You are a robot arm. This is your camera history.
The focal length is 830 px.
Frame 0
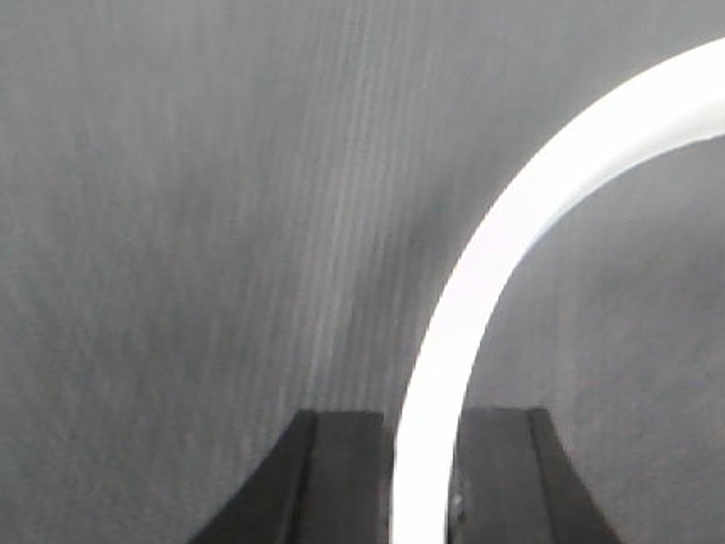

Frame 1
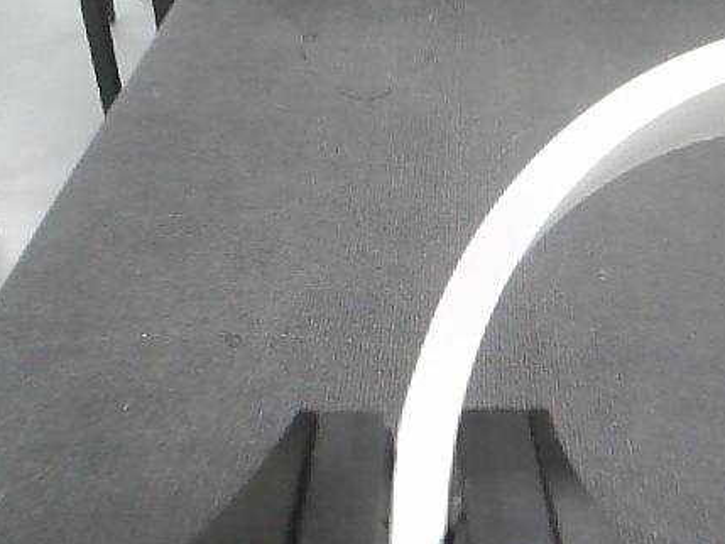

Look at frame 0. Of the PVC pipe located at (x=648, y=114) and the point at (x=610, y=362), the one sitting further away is the point at (x=610, y=362).
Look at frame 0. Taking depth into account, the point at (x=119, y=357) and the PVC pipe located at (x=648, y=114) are 11 cm apart.
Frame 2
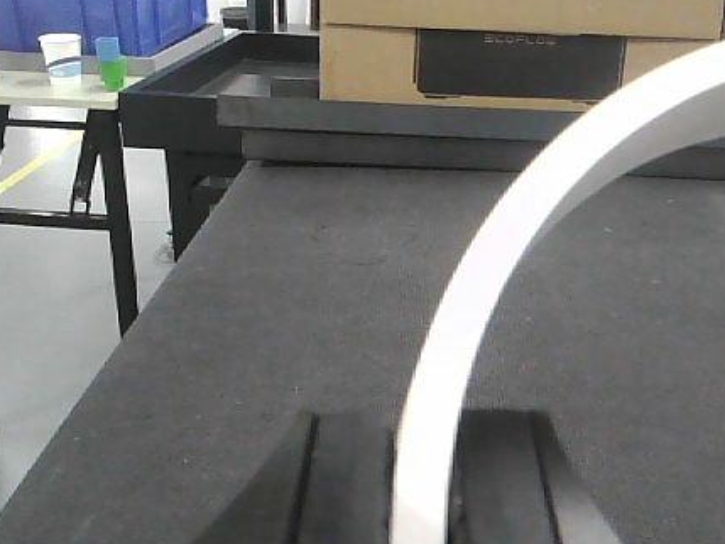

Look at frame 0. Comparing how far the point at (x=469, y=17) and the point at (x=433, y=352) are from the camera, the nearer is the point at (x=433, y=352).
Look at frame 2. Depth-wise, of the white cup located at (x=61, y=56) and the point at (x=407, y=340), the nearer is the point at (x=407, y=340).
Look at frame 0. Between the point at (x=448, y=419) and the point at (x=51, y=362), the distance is 9 cm.
